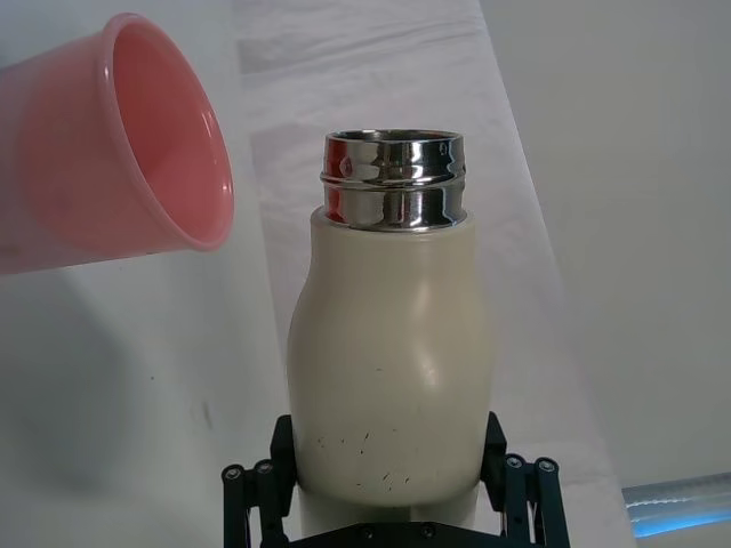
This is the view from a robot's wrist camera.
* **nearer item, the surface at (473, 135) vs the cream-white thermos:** the cream-white thermos
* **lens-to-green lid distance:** not in the image
